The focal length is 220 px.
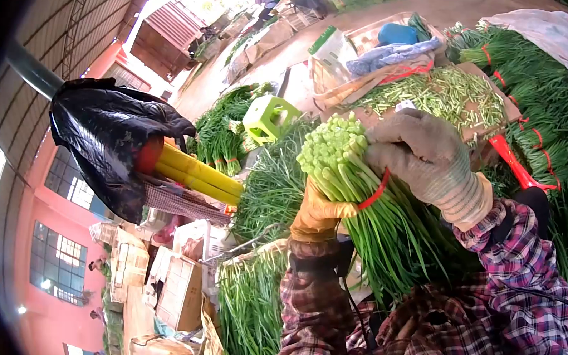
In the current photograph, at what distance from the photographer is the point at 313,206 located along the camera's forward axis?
0.260 m

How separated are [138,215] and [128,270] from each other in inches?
49.89

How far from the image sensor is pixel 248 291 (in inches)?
27.55

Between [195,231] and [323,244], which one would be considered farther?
[195,231]

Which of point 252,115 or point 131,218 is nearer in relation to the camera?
point 131,218

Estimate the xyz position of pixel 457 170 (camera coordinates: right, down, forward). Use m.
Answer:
(0.137, -0.006, 0.135)

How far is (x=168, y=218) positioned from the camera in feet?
6.884

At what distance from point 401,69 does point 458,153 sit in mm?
764

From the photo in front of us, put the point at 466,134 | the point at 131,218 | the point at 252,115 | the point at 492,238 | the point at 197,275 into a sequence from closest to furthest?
the point at 492,238 → the point at 466,134 → the point at 131,218 → the point at 197,275 → the point at 252,115

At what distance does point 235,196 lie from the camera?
1190 mm

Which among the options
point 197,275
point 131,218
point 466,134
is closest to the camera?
point 466,134

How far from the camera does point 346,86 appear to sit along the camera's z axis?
0.844 m

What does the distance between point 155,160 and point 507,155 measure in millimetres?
1252

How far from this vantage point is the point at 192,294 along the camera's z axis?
2.920 ft

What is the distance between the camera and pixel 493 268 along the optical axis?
0.150 metres

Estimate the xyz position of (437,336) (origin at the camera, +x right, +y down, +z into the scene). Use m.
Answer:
(0.219, 0.242, 0.203)

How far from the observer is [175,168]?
1.004 metres

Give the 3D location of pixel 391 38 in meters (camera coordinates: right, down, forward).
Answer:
(0.512, -0.713, 0.852)

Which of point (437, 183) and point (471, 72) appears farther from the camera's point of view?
point (471, 72)

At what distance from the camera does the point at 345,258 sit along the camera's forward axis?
1.091ft

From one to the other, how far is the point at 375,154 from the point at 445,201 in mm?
77

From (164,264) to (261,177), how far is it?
0.725 metres

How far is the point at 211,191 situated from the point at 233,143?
713mm
